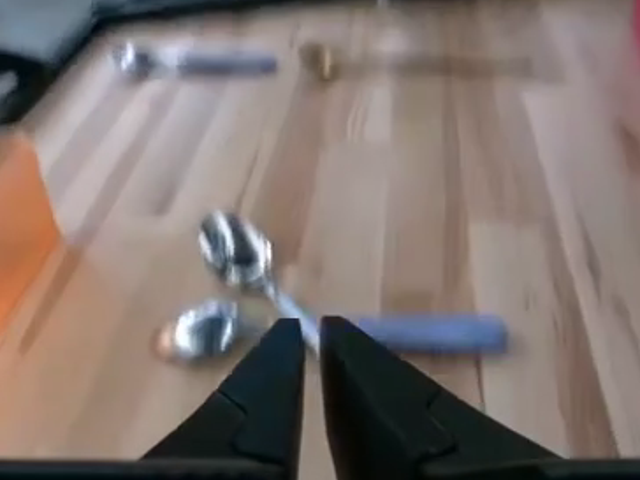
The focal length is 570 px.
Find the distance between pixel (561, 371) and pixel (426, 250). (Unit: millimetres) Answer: 90 mm
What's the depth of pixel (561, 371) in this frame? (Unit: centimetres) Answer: 24.3 cm
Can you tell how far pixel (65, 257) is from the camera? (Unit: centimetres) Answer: 33.6 cm
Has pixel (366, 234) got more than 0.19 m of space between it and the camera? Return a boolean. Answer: True
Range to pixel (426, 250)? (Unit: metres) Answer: 0.304 m
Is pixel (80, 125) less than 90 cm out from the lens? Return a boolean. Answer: True
